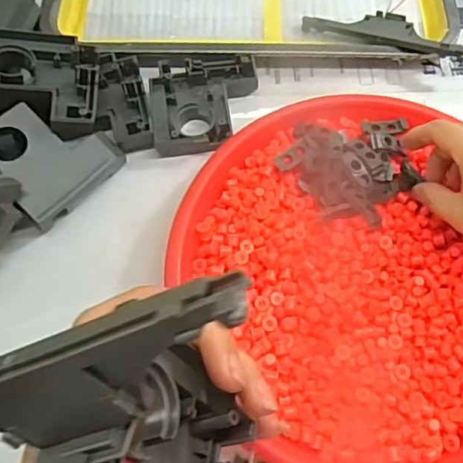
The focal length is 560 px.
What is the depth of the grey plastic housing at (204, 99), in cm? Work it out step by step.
Opposite edges: (148, 86), (257, 86)
Real span: about 8.4 cm
Span in pixels = 257 - 148 = 109 px
Depth = focal length * real span / span in pixels = 560 * 8.4 / 109 = 43.2 cm
